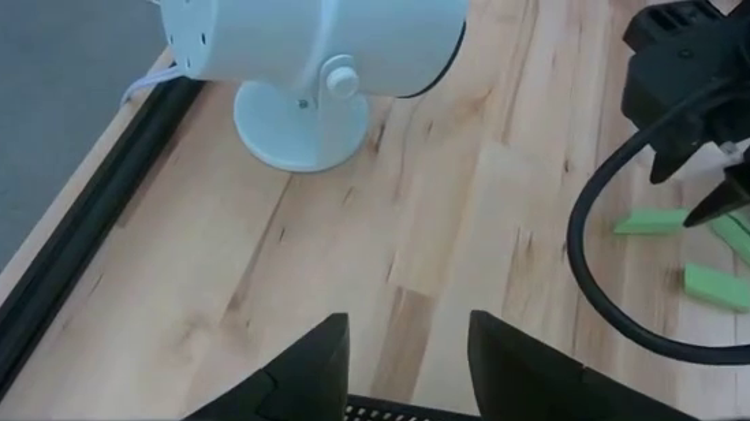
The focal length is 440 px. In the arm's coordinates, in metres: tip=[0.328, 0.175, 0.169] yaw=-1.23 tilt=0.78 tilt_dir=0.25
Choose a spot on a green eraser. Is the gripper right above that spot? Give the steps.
Green eraser: pixel (717, 287)
Where the gripper would land: (370, 395)
Gap right in the picture ≈ 0.266 m
Gap up in the picture ≈ 0.082 m
Picture right, in the arm's axes = (cos(yaw), sin(yaw)) = (cos(-1.23), sin(-1.23)) = (0.334, -0.942)
Picture up, in the arm's axes = (-sin(yaw), cos(yaw)) = (0.942, 0.334)
Move = gap right × picture right + gap up × picture up = 0.266 × (0.334, -0.942) + 0.082 × (0.942, 0.334) = (0.166, -0.223) m
New position = tip + move = (0.328, 0.175) + (0.166, -0.223) = (0.494, -0.048) m
Distance to move = √(0.166² + (-0.223)²) = 0.278 m
Lined up (within 0.02 m)? 0.278 ≥ 0.02, so no
